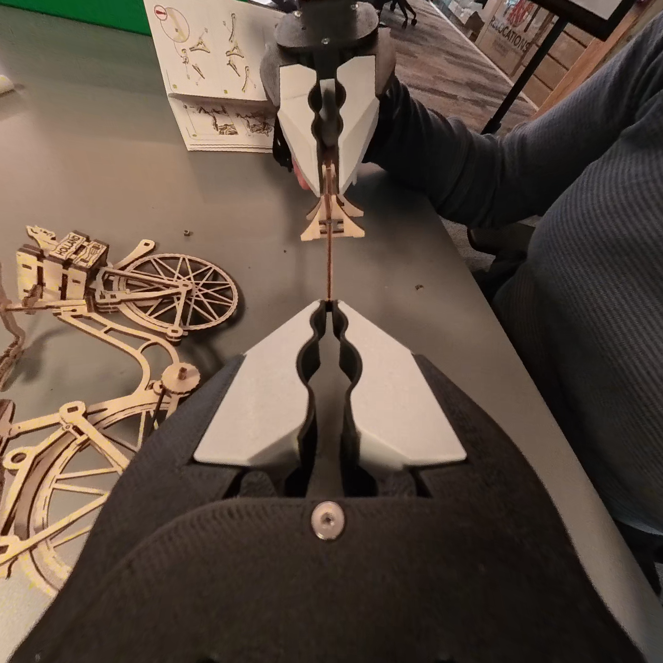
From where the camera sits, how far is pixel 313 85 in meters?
0.177

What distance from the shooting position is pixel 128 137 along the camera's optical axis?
0.802ft

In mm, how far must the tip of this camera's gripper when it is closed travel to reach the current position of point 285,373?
72

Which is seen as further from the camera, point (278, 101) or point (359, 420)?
point (278, 101)

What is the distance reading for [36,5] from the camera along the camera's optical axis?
29.1 centimetres

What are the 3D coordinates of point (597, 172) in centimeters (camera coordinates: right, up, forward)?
(21.8, 13.1, 22.8)

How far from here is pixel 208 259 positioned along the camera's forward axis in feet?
0.674

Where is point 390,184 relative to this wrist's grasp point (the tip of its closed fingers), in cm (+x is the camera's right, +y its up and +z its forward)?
(6.8, 15.6, 17.2)

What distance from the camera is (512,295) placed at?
31.5cm

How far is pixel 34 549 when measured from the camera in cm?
8.8

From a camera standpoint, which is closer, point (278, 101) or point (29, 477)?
point (29, 477)

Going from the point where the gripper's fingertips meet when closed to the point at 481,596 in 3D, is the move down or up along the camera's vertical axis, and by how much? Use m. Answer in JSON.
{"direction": "down", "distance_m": 0.055}

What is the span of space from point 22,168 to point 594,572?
46.5 centimetres

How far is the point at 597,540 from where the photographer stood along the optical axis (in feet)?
0.592

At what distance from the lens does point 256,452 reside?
65mm

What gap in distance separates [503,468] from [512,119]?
156.60 inches

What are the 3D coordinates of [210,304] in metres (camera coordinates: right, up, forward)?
(-0.081, 0.018, 0.186)

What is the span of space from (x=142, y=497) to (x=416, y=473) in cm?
5.8

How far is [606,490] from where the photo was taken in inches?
9.35

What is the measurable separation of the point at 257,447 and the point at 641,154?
31.9 centimetres

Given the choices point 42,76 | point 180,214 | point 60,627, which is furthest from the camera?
point 42,76

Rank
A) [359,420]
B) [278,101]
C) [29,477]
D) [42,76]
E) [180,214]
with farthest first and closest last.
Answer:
[42,76] → [180,214] → [278,101] → [29,477] → [359,420]

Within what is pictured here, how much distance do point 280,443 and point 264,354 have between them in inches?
1.43

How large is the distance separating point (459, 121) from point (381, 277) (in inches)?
8.45

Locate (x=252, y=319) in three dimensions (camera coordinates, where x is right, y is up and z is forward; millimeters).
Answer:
(-54, 8, 191)

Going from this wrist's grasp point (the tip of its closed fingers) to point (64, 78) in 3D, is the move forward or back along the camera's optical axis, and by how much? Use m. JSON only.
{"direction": "forward", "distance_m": 0.106}

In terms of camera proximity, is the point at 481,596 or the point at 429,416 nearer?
the point at 481,596
